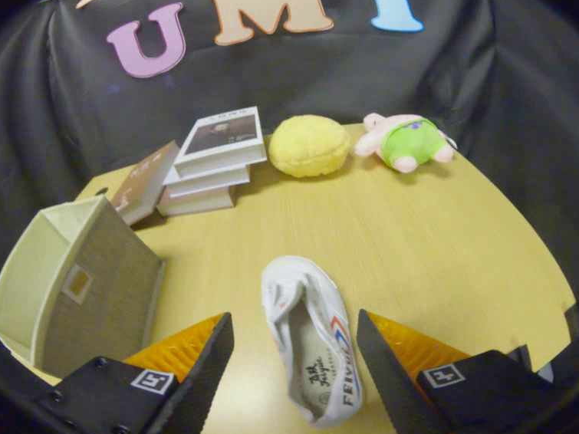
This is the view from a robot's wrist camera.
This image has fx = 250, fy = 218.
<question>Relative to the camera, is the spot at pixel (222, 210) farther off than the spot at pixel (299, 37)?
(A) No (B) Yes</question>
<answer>A</answer>
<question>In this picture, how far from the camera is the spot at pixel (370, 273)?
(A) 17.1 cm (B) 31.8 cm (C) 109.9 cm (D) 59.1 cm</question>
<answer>B</answer>
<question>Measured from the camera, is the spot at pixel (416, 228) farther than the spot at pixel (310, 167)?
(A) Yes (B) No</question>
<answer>B</answer>
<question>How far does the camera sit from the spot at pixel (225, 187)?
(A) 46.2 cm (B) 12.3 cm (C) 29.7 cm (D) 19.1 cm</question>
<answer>A</answer>
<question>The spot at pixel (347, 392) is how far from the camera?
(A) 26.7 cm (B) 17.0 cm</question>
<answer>B</answer>
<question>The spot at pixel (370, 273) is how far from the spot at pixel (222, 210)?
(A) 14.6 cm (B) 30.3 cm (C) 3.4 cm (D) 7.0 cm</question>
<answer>B</answer>
